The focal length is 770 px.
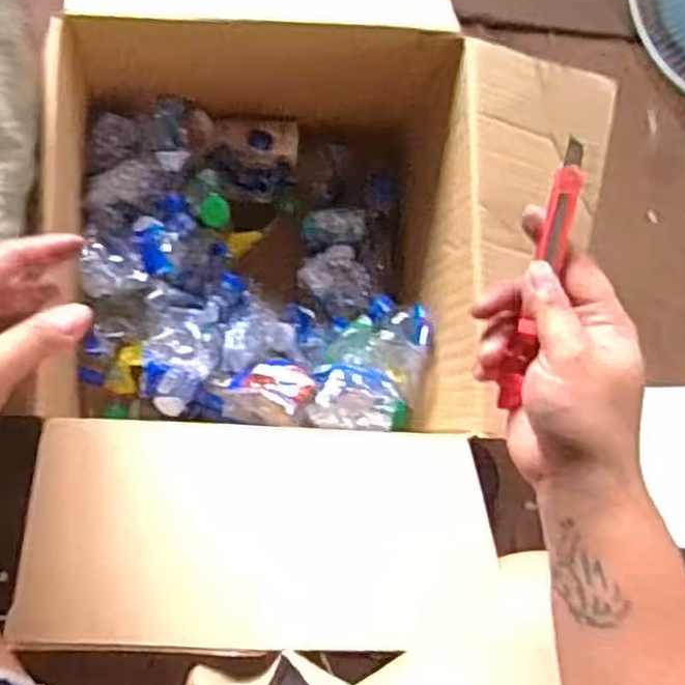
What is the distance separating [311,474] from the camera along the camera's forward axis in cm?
70.5

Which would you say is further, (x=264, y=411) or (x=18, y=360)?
(x=264, y=411)

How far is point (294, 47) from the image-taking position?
864mm

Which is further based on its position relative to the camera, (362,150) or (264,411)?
(362,150)

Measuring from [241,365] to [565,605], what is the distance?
50.3 cm

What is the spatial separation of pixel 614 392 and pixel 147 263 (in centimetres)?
56.2

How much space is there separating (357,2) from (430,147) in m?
0.18

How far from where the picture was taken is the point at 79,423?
65.9 centimetres

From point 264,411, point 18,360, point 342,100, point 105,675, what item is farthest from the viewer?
point 342,100

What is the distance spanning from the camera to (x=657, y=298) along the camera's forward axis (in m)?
1.15

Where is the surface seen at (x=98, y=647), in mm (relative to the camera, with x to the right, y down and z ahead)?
(-187, 232, 557)

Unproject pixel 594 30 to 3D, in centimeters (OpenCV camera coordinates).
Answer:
(32.8, -42.8, 114.4)

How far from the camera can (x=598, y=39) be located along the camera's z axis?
3.631 ft

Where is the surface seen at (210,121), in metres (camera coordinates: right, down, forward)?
(-0.159, -0.256, 0.880)

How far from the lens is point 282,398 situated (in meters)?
0.80

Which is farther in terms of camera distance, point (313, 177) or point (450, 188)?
point (313, 177)

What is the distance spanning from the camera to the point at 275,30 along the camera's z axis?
2.798ft

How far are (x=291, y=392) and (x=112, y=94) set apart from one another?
1.332 feet

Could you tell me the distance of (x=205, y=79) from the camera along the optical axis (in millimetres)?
879

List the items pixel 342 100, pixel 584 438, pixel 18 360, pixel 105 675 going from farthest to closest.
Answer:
pixel 342 100
pixel 105 675
pixel 584 438
pixel 18 360

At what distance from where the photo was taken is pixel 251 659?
0.57m

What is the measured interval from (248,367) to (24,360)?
20.86 inches

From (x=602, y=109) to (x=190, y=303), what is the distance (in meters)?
0.47
